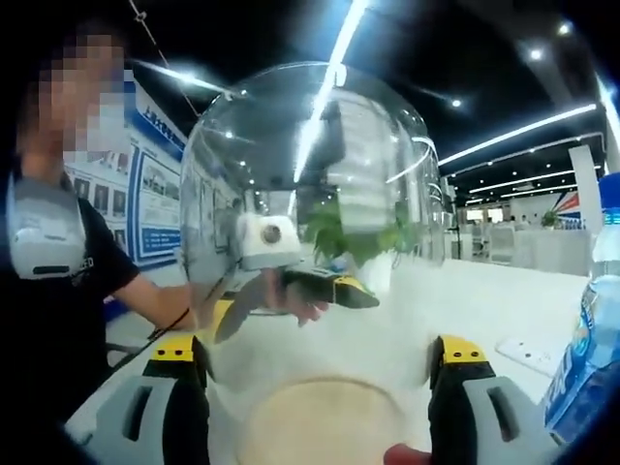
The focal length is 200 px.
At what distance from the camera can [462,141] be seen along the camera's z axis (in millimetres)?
2813

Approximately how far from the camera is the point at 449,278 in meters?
0.63

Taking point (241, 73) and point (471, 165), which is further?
point (471, 165)

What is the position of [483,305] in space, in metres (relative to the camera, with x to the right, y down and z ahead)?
(0.395, 0.160, 0.348)

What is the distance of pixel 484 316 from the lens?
0.30 meters

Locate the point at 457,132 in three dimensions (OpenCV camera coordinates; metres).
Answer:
(2.441, -1.852, 2.600)

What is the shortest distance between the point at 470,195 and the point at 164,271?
6535 millimetres

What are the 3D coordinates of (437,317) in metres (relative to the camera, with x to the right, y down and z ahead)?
(0.251, 0.166, 0.355)

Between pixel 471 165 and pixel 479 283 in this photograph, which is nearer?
pixel 479 283

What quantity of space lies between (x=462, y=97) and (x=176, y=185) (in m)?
4.20

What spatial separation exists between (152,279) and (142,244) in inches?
15.07

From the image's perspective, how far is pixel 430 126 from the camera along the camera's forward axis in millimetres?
2699

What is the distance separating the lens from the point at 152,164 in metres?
1.61

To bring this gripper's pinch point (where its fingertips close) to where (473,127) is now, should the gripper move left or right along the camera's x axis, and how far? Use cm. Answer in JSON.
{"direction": "right", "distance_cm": 260.4}

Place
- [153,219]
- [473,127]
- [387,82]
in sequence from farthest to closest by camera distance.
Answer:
[473,127] > [387,82] > [153,219]

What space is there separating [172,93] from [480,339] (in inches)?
126.78

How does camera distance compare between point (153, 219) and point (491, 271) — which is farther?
point (153, 219)

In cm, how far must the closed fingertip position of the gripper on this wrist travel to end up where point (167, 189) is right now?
275.5

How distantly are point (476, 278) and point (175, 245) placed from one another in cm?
293.1

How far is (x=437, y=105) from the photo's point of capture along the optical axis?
216.1 centimetres

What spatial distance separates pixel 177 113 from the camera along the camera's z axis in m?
1.96

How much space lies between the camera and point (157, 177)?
5.753 feet

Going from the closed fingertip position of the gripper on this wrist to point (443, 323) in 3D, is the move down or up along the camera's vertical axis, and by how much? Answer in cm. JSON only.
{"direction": "down", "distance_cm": 11.0}

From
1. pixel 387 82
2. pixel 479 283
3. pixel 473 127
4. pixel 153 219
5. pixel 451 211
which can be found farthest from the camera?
pixel 451 211

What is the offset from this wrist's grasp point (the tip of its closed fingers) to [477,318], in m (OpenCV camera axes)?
(0.315, 0.108, 0.173)

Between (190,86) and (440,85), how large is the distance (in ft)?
10.68

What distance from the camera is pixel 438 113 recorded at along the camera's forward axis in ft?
7.67
